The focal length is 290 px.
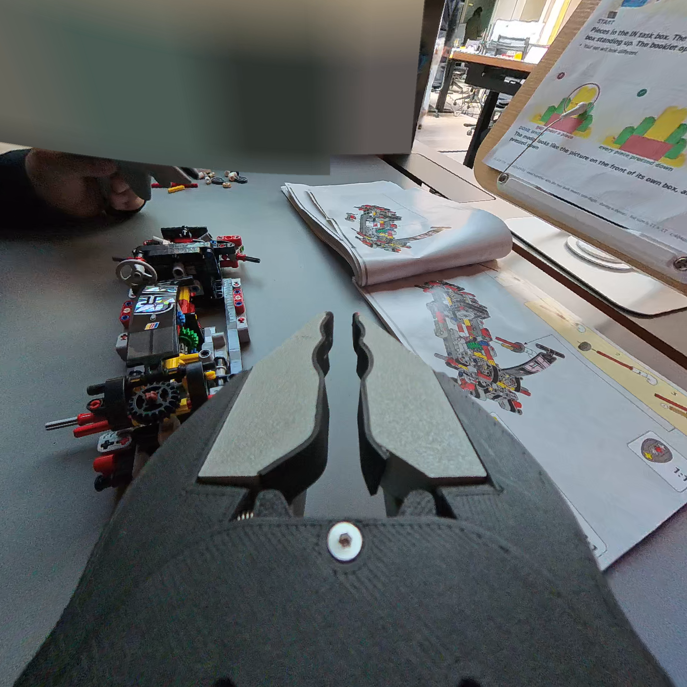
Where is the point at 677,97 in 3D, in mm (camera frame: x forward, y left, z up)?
(257, -298, 220)

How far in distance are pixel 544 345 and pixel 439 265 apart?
0.126 m

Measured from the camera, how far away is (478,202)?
491 mm

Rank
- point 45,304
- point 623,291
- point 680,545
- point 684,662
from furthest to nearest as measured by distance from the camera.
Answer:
point 623,291 → point 45,304 → point 680,545 → point 684,662

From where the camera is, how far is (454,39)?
4230 millimetres

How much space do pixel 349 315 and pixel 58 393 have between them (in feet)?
0.711

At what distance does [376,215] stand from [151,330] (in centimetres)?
31.5

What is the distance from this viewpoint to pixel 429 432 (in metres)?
0.075

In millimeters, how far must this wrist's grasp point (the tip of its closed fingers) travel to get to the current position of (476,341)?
156

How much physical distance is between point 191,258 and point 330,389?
0.151 m

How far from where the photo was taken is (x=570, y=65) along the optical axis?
316 mm

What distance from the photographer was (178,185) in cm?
42.2

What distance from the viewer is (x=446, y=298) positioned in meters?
0.290

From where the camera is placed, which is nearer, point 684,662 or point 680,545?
point 684,662

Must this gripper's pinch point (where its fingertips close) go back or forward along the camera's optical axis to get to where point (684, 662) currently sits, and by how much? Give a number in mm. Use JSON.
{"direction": "back", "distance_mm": 23}

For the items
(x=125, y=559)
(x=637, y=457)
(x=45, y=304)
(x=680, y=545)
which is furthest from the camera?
(x=45, y=304)

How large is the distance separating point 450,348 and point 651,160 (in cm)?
25.9

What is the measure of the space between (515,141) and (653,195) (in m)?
0.160

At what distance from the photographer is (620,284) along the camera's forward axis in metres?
0.344

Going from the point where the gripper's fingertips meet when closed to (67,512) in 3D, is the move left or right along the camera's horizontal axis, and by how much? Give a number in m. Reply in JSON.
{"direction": "left", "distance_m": 0.140}

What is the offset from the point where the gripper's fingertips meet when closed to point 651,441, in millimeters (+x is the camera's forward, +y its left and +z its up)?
(49, -216, -83)

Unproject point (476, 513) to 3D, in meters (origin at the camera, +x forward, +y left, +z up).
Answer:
(0.058, -0.027, -0.034)

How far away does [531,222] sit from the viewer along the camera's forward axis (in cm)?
44.7

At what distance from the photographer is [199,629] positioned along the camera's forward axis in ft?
0.133

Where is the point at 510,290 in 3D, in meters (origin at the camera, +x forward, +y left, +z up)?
(0.312, -0.181, 0.057)

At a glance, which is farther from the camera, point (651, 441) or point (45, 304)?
point (45, 304)
